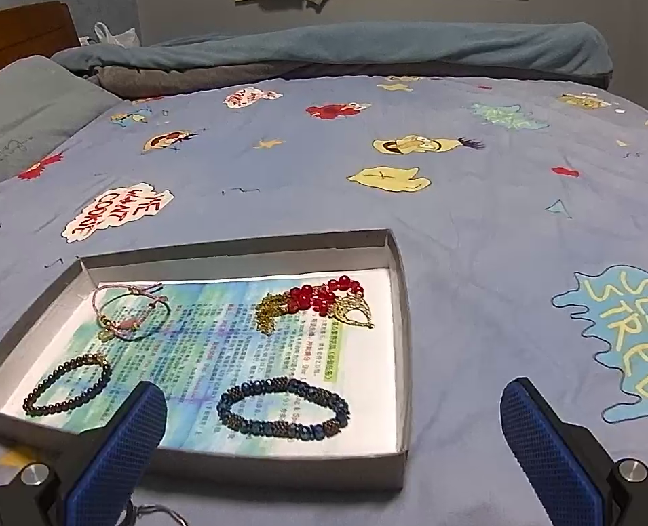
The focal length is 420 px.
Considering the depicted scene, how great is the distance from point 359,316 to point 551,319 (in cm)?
13.6

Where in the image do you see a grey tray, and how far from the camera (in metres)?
(406, 341), 0.213 metres

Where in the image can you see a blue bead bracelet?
(282, 408)

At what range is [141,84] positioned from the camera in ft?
3.872

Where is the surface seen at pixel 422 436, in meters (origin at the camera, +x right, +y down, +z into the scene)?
(0.050, 0.088, 0.196)

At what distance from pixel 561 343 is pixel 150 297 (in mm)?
323

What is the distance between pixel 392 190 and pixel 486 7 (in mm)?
2095

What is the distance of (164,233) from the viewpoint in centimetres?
44.3

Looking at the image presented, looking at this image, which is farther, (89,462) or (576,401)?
(576,401)

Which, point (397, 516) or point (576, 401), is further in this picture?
point (576, 401)

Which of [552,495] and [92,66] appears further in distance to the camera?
[92,66]

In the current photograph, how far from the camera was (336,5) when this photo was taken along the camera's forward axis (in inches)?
78.51

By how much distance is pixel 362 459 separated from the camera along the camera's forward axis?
15.4 centimetres

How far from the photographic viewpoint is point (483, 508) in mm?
153

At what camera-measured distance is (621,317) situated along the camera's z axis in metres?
0.246

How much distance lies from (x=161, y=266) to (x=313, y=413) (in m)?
0.205

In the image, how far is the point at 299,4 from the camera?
201.1 cm

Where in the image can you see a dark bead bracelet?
[67,384]

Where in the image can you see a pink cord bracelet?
[131,306]

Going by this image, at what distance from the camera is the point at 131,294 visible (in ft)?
1.135

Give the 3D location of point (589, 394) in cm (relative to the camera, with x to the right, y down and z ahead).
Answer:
(15.9, 7.8, 20.4)
